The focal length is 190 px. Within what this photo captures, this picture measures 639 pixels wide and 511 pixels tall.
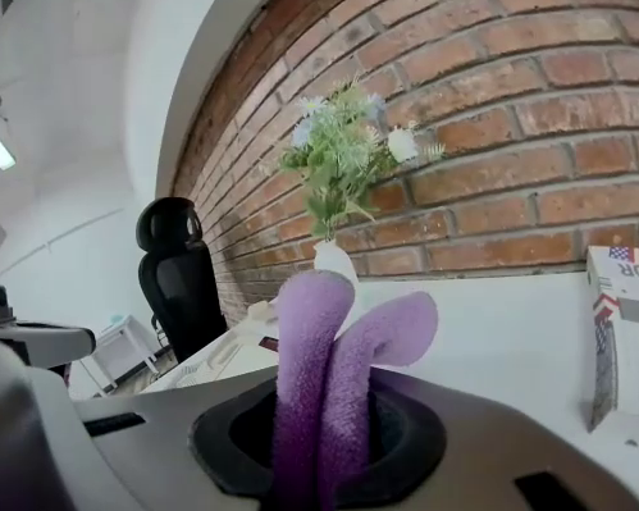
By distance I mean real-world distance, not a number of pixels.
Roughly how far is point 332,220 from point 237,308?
3.503 feet

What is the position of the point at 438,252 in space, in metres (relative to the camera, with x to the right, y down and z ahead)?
(0.199, -0.006, 0.293)

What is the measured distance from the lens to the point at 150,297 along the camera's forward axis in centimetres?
39.2

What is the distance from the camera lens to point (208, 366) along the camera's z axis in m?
0.20

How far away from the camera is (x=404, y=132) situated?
188 millimetres

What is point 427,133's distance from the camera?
237 millimetres

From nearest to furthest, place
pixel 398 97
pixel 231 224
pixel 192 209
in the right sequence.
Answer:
pixel 398 97
pixel 192 209
pixel 231 224

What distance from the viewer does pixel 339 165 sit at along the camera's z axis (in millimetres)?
217

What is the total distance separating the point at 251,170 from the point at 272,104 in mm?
193

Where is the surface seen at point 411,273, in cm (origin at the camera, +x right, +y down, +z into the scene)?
(17.2, 3.2, 33.8)

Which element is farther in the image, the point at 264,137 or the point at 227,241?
the point at 227,241

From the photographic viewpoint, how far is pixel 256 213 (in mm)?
580

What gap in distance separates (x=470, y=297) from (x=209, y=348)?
497 millimetres

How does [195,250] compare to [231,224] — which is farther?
[231,224]

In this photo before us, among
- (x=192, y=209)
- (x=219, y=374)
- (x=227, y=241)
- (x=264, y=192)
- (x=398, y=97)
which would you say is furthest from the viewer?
(x=227, y=241)

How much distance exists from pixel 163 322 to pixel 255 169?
48.8 cm

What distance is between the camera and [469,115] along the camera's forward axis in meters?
0.19

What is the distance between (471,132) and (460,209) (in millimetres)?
112

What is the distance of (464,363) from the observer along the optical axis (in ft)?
0.47

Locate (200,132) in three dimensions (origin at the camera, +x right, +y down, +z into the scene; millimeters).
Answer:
(-466, -487, 627)

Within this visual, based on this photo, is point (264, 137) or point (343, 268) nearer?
point (343, 268)

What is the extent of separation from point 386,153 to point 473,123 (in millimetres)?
143

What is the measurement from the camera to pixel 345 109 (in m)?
0.19
